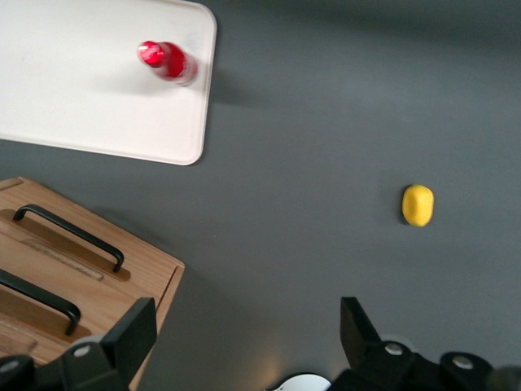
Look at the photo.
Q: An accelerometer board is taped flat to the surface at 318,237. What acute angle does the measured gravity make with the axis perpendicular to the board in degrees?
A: 0
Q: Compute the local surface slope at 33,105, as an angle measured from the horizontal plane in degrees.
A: 0
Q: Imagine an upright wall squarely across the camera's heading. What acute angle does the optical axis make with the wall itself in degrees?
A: 16
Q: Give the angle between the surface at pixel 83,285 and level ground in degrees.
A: 88
